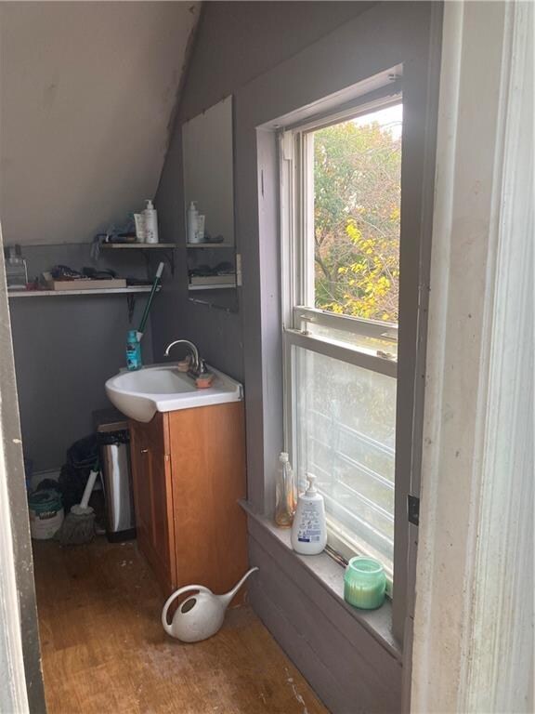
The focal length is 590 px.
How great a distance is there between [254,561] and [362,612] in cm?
74

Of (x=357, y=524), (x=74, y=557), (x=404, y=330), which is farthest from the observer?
(x=74, y=557)

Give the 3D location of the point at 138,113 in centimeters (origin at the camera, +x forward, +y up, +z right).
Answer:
(249, 103, -55)

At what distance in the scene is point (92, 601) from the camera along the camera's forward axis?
235 cm

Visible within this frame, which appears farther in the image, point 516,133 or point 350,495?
point 350,495

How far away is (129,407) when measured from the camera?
2160 millimetres

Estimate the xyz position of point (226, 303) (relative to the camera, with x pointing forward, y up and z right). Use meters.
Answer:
(2.26, 0.21, -0.16)

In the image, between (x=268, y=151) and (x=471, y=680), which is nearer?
(x=471, y=680)

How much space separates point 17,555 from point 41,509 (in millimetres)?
2503

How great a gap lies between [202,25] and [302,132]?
2.49ft

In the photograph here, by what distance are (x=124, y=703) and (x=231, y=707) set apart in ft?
1.09

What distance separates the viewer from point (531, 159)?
73 cm

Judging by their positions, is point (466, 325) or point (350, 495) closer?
point (466, 325)

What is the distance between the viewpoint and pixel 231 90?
6.59 feet

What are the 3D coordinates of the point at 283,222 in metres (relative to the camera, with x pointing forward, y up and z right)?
(1.91, 0.44, 0.05)

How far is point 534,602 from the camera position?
83 cm

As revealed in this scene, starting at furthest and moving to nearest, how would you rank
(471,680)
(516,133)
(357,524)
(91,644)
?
(91,644) > (357,524) > (471,680) > (516,133)

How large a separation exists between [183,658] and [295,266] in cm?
139

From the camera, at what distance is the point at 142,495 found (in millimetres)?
2525

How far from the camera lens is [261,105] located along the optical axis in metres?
1.79

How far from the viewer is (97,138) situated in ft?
8.32

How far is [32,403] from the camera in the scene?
10.5 ft

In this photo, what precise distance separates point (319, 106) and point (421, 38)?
462 mm
